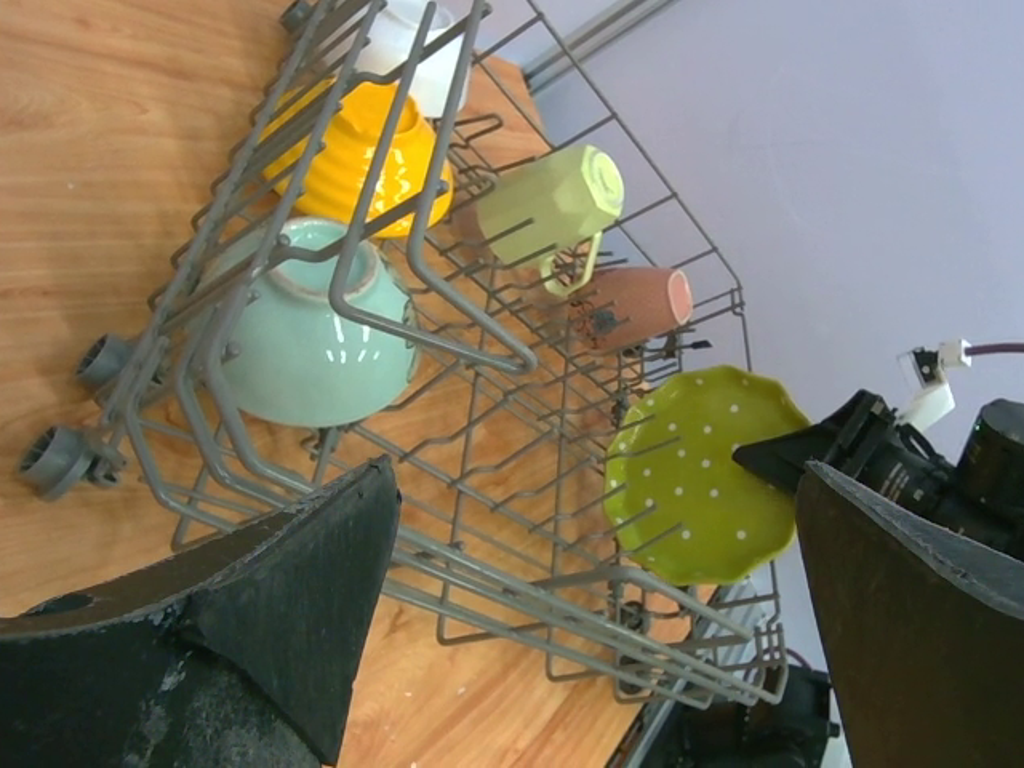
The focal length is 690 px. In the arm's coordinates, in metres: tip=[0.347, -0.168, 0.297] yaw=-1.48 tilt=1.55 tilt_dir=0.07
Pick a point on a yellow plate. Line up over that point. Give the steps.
Yellow plate: at (716, 532)
Going straight down, the gripper lands at: (52, 680)
Offset right in the image ~ 0.365 m
Offset up in the image ~ 0.173 m
Image right, in the arm's axes = (cos(yaw), sin(yaw)) = (cos(-1.48), sin(-1.48)) = (0.091, -0.996)
Image up, in the arm's axes = (-sin(yaw), cos(yaw)) = (0.996, 0.091)
Move = offset right * image right + offset up * image up = 0.365 * (0.091, -0.996) + 0.173 * (0.996, 0.091) = (0.206, -0.348) m
New position = tip + move = (0.347, -0.168) + (0.206, -0.348) = (0.553, -0.516) m
Length of the move = sqrt(0.206**2 + (-0.348)**2) = 0.404 m
Already lined up (within 0.02 m)? 0.404 >= 0.02, so no
